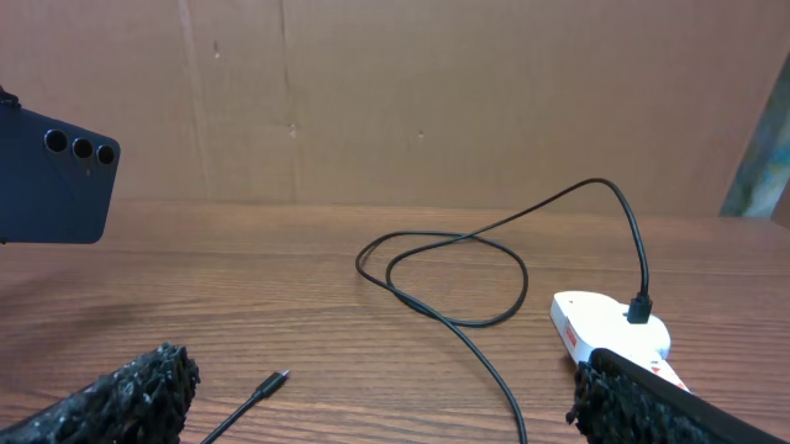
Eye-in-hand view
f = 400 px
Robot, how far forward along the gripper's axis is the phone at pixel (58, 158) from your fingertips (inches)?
6.4 inches
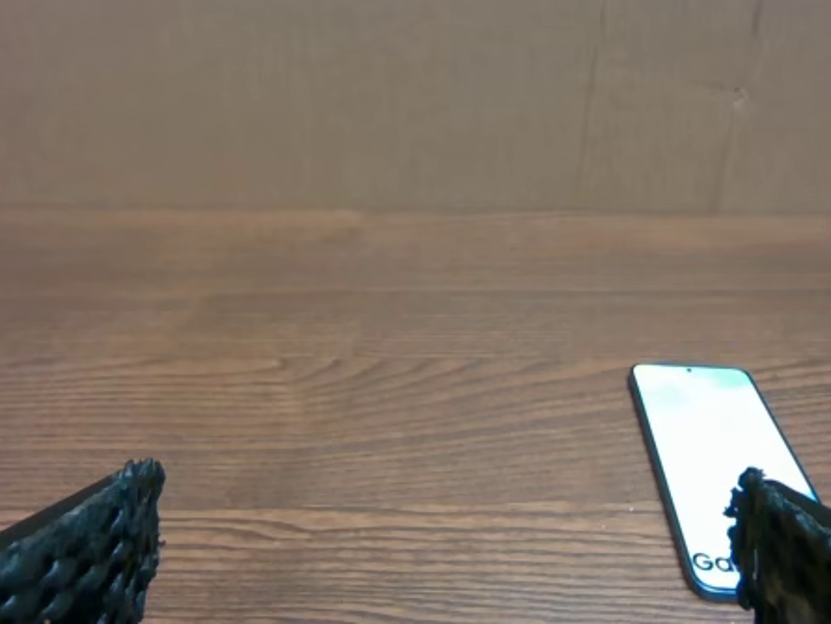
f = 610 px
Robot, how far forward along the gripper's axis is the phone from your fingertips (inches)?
7.6 inches
